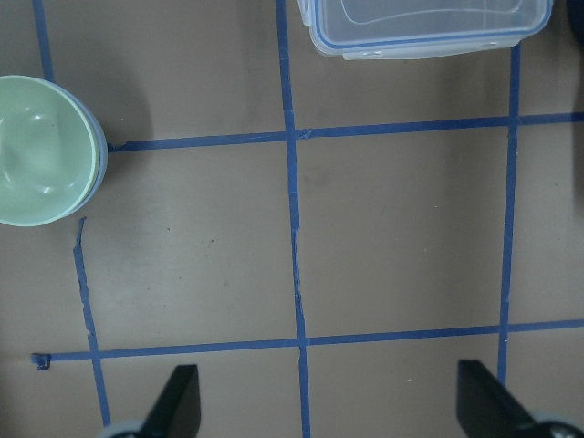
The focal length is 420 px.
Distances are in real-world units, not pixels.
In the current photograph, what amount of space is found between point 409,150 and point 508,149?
0.351 ft

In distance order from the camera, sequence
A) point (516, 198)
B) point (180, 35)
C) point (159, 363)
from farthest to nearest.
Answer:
1. point (159, 363)
2. point (516, 198)
3. point (180, 35)

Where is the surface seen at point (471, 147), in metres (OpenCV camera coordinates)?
(0.189, -0.078, 0.450)

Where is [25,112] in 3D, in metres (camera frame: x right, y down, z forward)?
(-0.269, -0.108, 0.423)

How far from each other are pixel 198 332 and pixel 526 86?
0.447 metres

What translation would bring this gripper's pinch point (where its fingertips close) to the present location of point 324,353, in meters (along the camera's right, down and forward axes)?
(0.025, 0.100, 0.341)

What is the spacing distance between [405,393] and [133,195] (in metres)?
0.394

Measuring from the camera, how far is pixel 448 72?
17.10 inches

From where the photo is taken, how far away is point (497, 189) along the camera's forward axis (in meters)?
0.460

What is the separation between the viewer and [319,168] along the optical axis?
1.489 ft

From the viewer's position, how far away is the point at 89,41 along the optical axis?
42.9cm

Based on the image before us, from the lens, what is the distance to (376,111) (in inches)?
17.38

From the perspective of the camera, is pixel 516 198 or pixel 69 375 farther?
pixel 69 375

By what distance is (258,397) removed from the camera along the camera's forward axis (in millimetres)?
513

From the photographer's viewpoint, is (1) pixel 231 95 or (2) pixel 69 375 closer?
(1) pixel 231 95

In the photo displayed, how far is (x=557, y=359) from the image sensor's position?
0.506 metres

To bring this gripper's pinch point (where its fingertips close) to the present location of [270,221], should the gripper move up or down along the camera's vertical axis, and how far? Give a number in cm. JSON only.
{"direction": "up", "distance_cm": 5.7}

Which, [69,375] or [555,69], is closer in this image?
[555,69]

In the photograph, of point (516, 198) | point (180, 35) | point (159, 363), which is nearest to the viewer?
point (180, 35)

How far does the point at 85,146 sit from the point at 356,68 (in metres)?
0.289

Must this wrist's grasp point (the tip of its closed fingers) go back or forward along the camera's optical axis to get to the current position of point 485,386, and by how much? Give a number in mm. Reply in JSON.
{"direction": "back", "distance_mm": 36}

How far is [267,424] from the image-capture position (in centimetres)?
52.2

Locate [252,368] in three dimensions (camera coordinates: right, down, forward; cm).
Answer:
(-4.9, 17.6, 50.5)

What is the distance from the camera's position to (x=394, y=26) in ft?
1.170

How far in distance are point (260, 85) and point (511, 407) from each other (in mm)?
386

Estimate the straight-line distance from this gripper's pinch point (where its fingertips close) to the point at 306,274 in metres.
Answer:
0.319

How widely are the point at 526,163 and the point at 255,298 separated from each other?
1.089 ft
